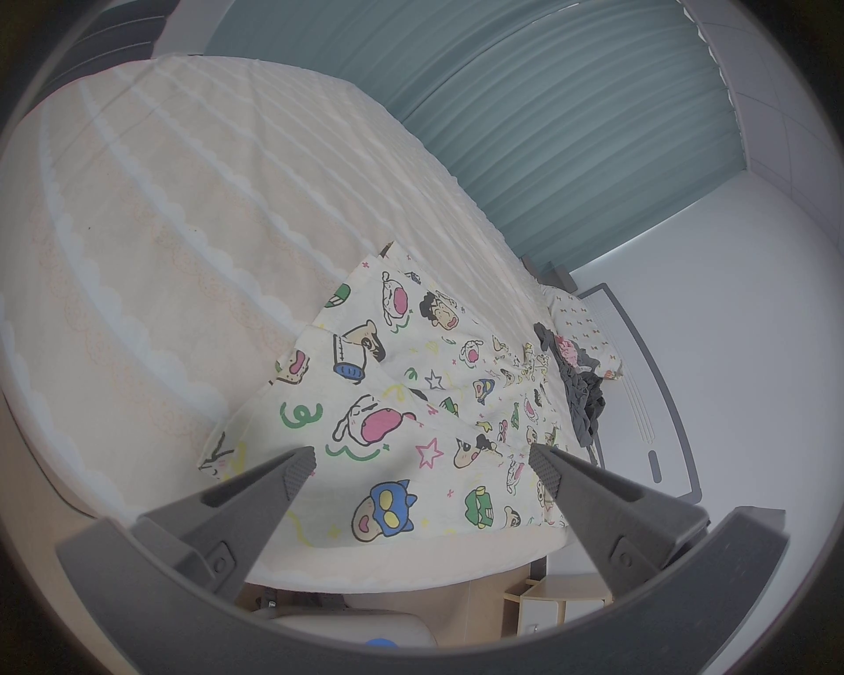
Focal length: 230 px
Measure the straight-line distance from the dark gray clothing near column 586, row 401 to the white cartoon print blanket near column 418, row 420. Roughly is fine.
0.89 m
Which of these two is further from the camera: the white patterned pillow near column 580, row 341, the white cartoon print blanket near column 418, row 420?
The white patterned pillow
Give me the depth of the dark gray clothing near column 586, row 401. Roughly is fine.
0.75 m
